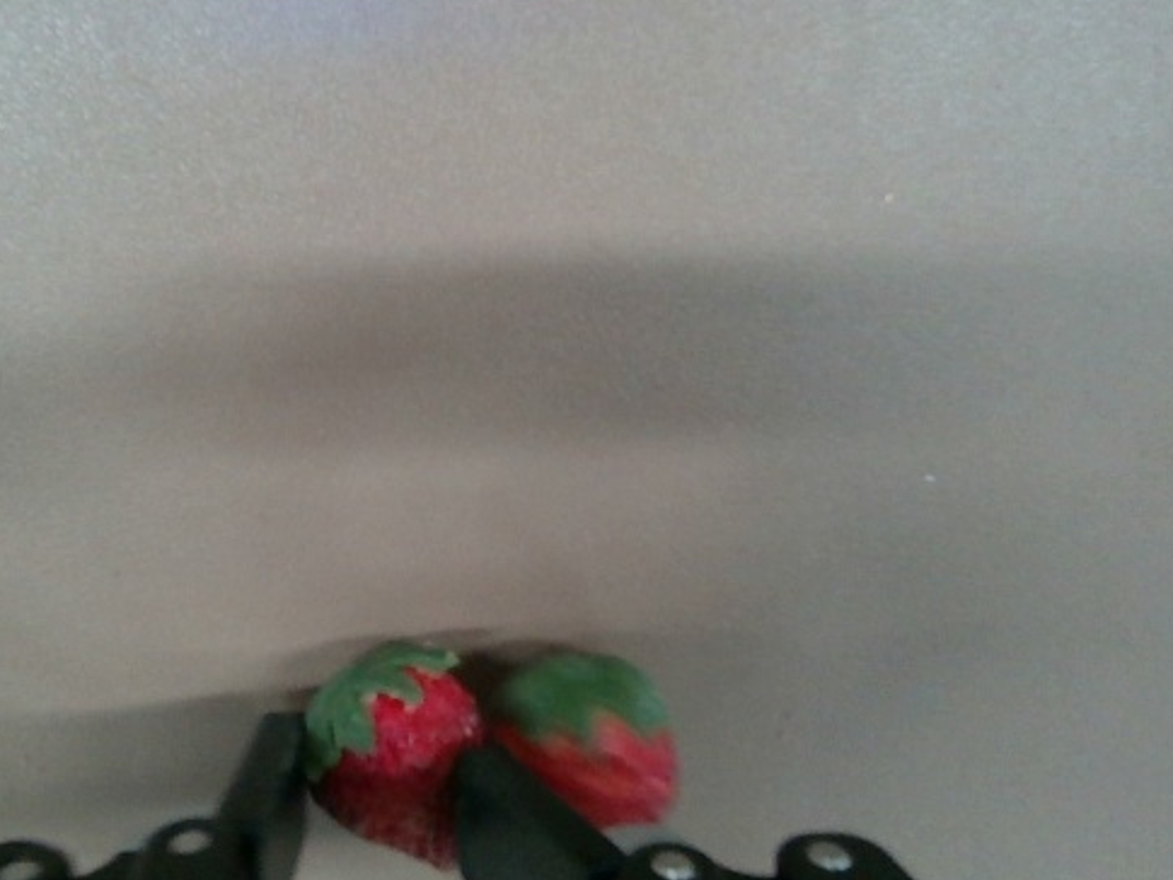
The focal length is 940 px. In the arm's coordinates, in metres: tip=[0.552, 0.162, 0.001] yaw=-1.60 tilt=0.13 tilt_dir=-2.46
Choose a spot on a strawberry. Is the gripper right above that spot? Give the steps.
Strawberry: at (390, 724)
Spot straight below the gripper: (396, 772)
Offset right in the picture: about -0.002 m
Offset up in the picture: about 0.018 m
Picture right, in the arm's axes = (cos(yaw), sin(yaw)) = (cos(-1.60), sin(-1.60)) = (-0.029, -1.000)
Picture up, in the arm's axes = (-sin(yaw), cos(yaw)) = (1.000, -0.029)
Move = offset right * picture right + offset up * picture up = -0.002 * (-0.029, -1.000) + 0.018 * (1.000, -0.029) = (0.018, 0.001) m
Target = tip + move = (0.552, 0.162) + (0.018, 0.001) = (0.570, 0.163) m
Distance to move = sqrt(0.018^2 + 0.001^2) = 0.018 m
Lined up (within 0.02 m)? 0.018 < 0.02, so yes
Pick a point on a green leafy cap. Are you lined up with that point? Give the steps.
Green leafy cap: at (337, 719)
Spot straight below the gripper: (396, 772)
Offset right in the picture: about -0.010 m
Offset up in the picture: about 0.018 m
Picture right, in the arm's axes = (cos(yaw), sin(yaw)) = (cos(-1.60), sin(-1.60)) = (-0.029, -1.000)
Picture up, in the arm's axes = (-sin(yaw), cos(yaw)) = (1.000, -0.029)
Move = offset right * picture right + offset up * picture up = -0.010 * (-0.029, -1.000) + 0.018 * (1.000, -0.029) = (0.018, 0.009) m
Target = tip + move = (0.552, 0.162) + (0.018, 0.009) = (0.570, 0.171) m
Distance to move = sqrt(0.018^2 + 0.009^2) = 0.02012 m
Lined up (within 0.02 m)? 0.02012 >= 0.02, so no
